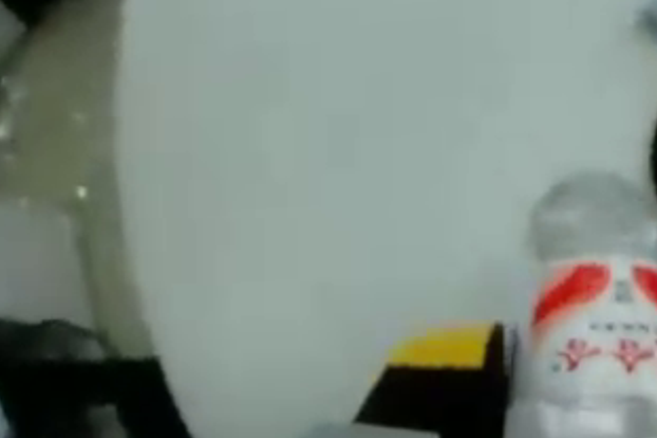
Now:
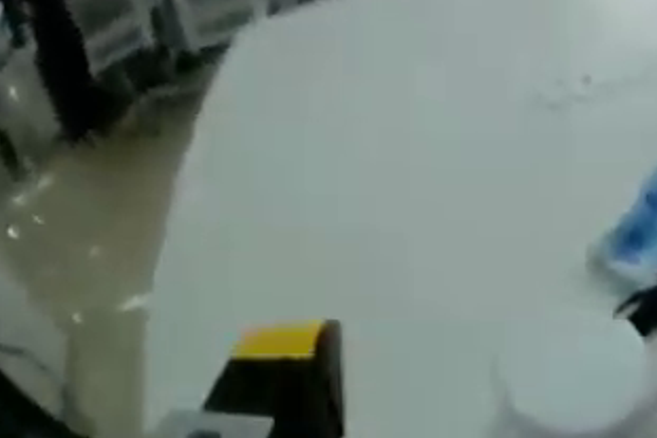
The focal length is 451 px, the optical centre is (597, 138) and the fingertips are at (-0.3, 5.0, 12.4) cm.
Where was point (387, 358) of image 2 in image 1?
[402, 175]
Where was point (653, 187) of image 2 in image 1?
out of view
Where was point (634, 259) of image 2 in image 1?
out of view
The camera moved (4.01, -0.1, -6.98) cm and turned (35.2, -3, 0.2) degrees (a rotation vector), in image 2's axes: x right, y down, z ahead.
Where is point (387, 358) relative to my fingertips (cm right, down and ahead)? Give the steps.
Match in image 1: (402, 175)
Lens distortion: too large to triangulate
Depth by eye ~ 23.9 cm
Right of the camera ~ -13.3 cm
Down from the camera ~ 14.0 cm
Offset = (right, down, depth) - fingertips = (-13.3, 14.0, 23.9) - (-0.3, 5.0, 12.4) = (-13.0, 9.0, 11.5) cm
Would closing now pinch that exact spot? no
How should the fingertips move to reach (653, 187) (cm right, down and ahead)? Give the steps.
Match in image 1: out of view, so can't triangulate
Depth by eye ~ 33.7 cm
Right of the camera = (x - centre x) * depth / focal length = (653 - 597) * 33.7 / 451 = 4.2 cm
Down from the camera = (y - centre y) * depth / focal length = (187 - 138) * 33.7 / 451 = 3.7 cm
Offset = (right, down, depth) - fingertips = (4.2, 3.7, 33.7) - (-0.3, 5.0, 12.4) = (4.5, -1.3, 21.3) cm
Would closing now pinch that exact spot? no
